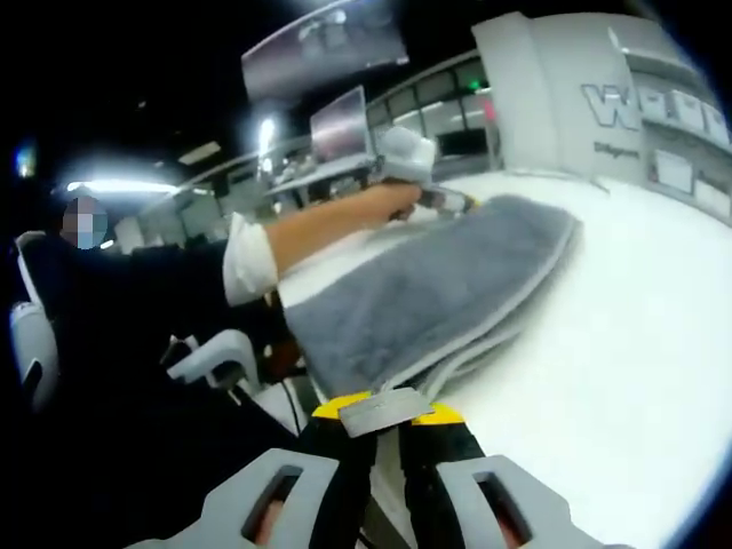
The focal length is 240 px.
Q: Please report the distance between the lens and the white chair at (x=212, y=360).
A: 0.52 metres
B: 0.34 metres
A: B: 0.34 metres
Q: what depth is the point at (x=341, y=101) at
A: 1.41 metres
B: 0.64 metres
A: B: 0.64 metres
Q: Is the point at (x=538, y=166) nearer the camera than the point at (x=437, y=121), or is it the reverse?
A: the point at (x=437, y=121)
B: the point at (x=538, y=166)
A: B: the point at (x=538, y=166)
Q: How much farther than the point at (x=349, y=245) is the point at (x=511, y=157) from the camera?
A: 0.63 metres
B: 1.11 metres
C: 1.96 metres
A: C: 1.96 metres
Q: i need the depth for the point at (x=228, y=154)
A: 11.38 metres
B: 6.34 metres
C: 3.53 metres
D: 1.97 metres
A: C: 3.53 metres
Q: Next, the distance between the white chair at (x=212, y=360) and the point at (x=228, y=154).
A: 2.60 metres
B: 1.38 metres
C: 0.73 metres
D: 4.90 metres
A: D: 4.90 metres
